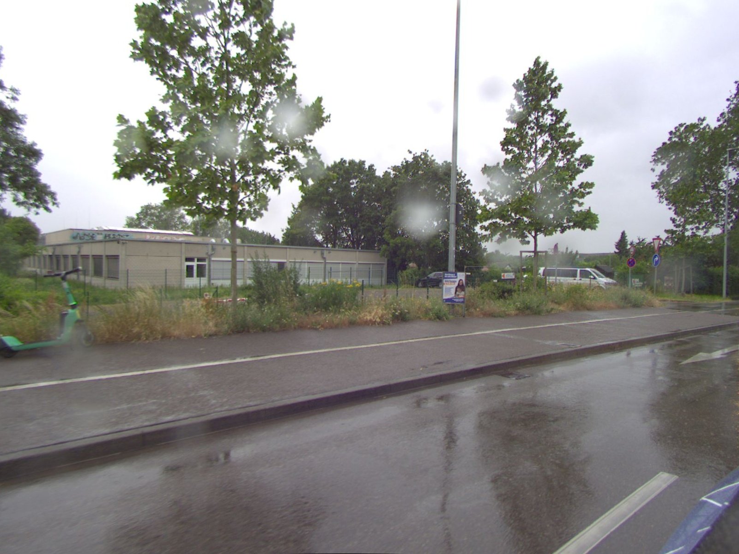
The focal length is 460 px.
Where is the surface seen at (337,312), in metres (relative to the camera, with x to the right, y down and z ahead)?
(-0.76, 0.80, 10.75)

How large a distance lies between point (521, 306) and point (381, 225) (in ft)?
146

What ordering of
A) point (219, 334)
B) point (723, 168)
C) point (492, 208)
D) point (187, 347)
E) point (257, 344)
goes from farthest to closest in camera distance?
point (723, 168)
point (492, 208)
point (219, 334)
point (257, 344)
point (187, 347)

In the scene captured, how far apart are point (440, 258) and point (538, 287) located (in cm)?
3554

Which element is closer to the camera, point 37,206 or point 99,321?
point 99,321

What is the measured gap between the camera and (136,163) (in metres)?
8.80

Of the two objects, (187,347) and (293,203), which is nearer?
(187,347)

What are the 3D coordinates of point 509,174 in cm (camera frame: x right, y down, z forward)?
(551, -390, 1838)

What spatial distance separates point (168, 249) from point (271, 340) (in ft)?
109

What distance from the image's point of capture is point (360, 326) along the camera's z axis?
34.2ft

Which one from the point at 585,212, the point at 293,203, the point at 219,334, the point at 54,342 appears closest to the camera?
the point at 54,342

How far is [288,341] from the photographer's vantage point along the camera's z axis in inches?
319

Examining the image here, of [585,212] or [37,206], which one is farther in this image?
[37,206]

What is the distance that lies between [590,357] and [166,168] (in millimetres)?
8933

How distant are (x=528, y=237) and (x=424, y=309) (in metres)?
6.63

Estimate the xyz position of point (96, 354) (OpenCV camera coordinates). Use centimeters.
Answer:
(-393, 108, 644)

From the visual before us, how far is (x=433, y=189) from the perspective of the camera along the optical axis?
51564 mm

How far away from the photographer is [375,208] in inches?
2348

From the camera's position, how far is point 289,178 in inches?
391

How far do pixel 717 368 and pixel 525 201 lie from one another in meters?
9.99

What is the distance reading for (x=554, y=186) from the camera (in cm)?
1603

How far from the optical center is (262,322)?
30.4 ft

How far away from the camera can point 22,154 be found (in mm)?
26288
